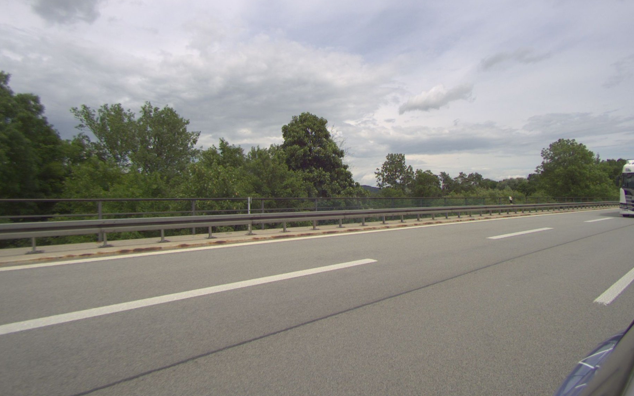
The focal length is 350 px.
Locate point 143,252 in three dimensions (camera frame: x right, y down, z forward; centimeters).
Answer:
(-389, 117, 773)

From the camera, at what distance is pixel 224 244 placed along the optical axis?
914 cm

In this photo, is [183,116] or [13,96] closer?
[13,96]

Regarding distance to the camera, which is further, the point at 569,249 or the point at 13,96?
the point at 13,96

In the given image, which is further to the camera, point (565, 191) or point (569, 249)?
point (565, 191)

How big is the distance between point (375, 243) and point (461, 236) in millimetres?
3752

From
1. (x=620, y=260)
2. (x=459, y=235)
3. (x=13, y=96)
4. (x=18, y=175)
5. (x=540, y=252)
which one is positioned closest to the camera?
(x=620, y=260)

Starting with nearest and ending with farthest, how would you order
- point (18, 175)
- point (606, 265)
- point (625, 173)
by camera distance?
1. point (606, 265)
2. point (625, 173)
3. point (18, 175)

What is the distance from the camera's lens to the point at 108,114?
45.7 m

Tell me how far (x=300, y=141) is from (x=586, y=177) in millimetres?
74892

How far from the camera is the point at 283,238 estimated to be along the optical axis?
10.3 m

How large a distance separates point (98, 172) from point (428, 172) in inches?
2370

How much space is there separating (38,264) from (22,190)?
2974 cm

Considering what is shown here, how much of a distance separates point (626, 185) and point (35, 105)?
44904 mm

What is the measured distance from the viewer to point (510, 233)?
491 inches

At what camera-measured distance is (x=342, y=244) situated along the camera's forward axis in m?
9.29

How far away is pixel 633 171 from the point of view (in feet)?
77.0

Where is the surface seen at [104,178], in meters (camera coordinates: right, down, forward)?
(-14.75, -1.32, 23.77)

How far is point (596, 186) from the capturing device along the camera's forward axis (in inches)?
2954

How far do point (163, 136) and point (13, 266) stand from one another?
148 feet

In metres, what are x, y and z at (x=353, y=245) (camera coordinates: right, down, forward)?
(0.94, 1.20, 9.15)

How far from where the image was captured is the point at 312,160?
31.7 metres

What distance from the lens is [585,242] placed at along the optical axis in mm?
10265
